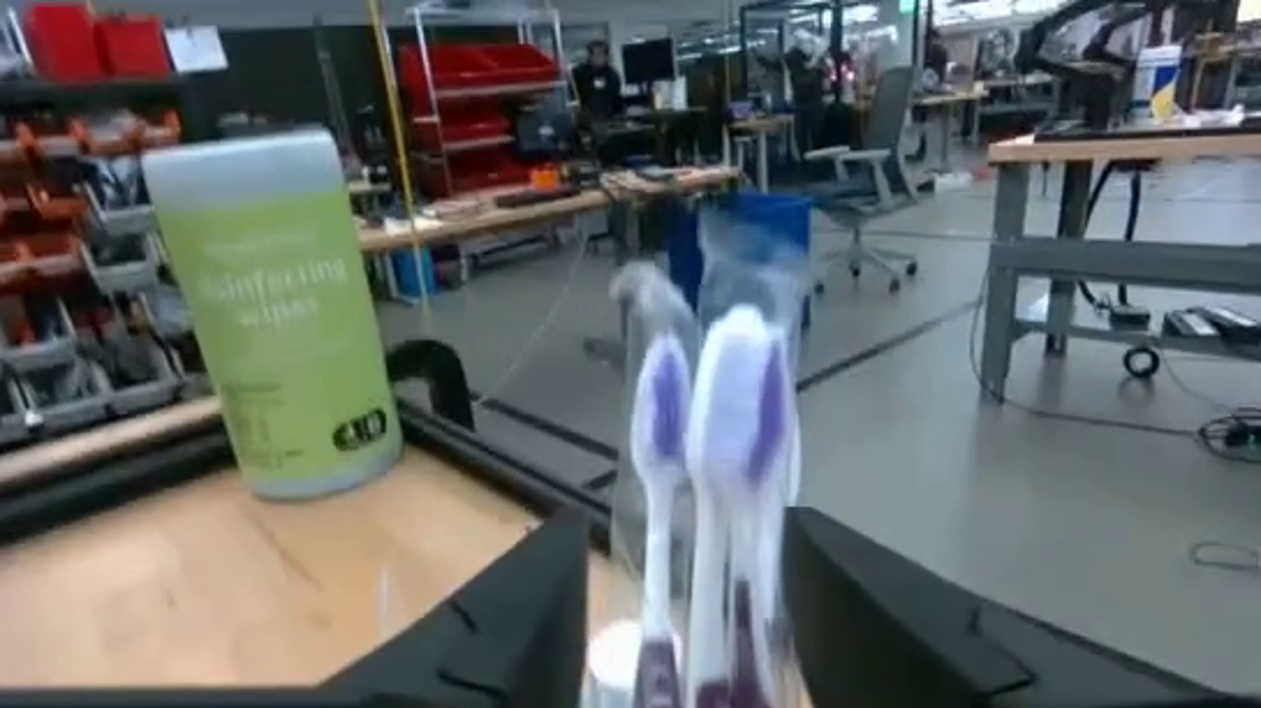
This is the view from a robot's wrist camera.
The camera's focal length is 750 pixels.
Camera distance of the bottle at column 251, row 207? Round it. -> Close to 41 centimetres.
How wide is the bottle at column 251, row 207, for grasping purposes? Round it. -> Maybe 10 centimetres.
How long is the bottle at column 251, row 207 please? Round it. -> 21 centimetres or so.
